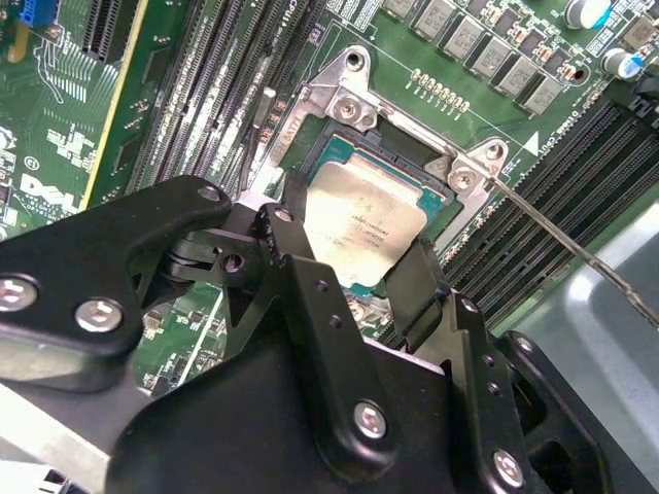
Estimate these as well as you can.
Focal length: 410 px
Q1. Say the depth of the open socket near (412, 154).
A. 33.1 centimetres
B. 50.6 centimetres
C. 21.7 centimetres
D. 14.2 centimetres
A1. D. 14.2 centimetres

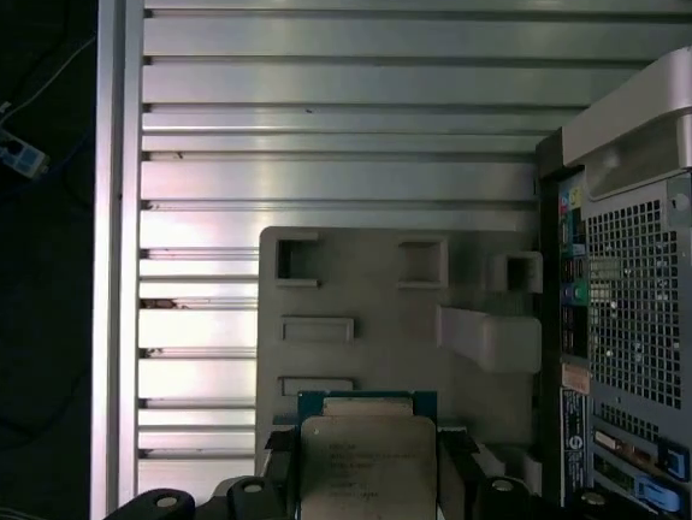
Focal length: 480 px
Q2. Say the depth of the gray fixture plate near (365, 284).
A. 37.6 centimetres
B. 7.2 centimetres
C. 12.4 centimetres
D. 21.6 centimetres
A2. A. 37.6 centimetres

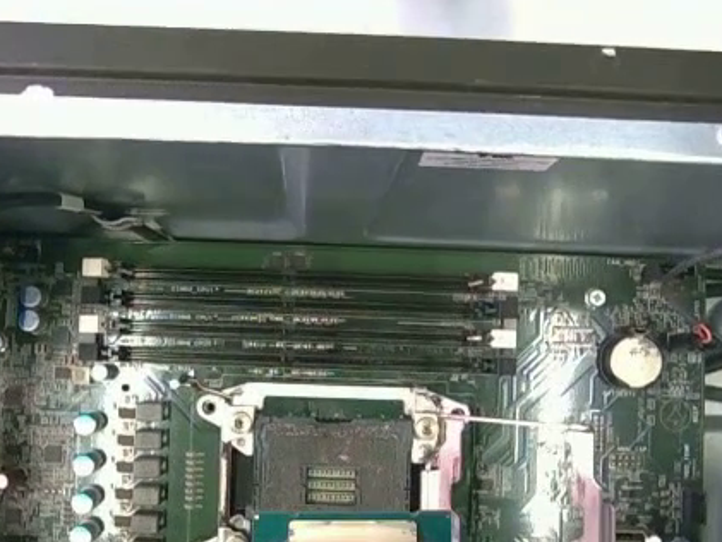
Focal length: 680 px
Q3. Say the depth of the point at (102, 40).
A. 11.1 centimetres
B. 6.7 centimetres
A3. A. 11.1 centimetres

